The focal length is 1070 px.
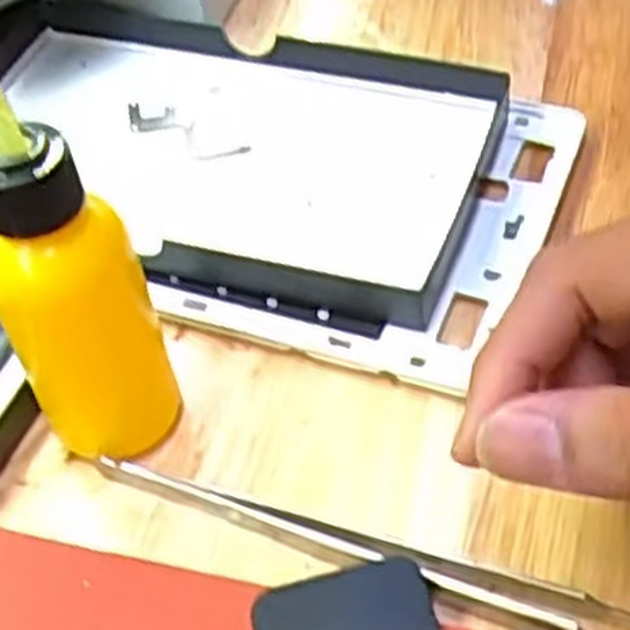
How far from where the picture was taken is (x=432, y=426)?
0.282 meters

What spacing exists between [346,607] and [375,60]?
189mm

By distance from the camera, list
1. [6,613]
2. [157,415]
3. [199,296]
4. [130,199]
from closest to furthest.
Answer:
[6,613], [157,415], [199,296], [130,199]

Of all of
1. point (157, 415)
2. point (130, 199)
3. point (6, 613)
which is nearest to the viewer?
point (6, 613)

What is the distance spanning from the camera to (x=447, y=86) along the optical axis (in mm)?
350

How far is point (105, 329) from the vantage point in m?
0.252

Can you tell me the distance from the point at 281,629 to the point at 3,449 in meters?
0.090

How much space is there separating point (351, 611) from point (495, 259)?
120 mm

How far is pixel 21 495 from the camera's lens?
27.9cm

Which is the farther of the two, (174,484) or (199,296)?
(199,296)

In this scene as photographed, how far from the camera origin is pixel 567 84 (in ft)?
1.218

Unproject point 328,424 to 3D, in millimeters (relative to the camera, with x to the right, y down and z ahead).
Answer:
(4, 30, 287)

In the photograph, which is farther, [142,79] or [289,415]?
[142,79]

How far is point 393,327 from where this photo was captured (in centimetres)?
29.9

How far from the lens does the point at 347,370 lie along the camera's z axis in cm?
29.4

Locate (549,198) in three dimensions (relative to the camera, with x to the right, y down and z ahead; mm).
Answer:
(72, -36, 328)

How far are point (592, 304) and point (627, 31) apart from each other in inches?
7.72

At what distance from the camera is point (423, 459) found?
27.7 cm

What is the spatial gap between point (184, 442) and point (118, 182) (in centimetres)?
10.8

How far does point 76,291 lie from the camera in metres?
0.242

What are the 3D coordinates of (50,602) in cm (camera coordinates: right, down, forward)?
(-6.2, 6.7, 25.0)

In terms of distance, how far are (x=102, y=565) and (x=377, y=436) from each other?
78 millimetres

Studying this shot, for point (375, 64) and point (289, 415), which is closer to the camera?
point (289, 415)
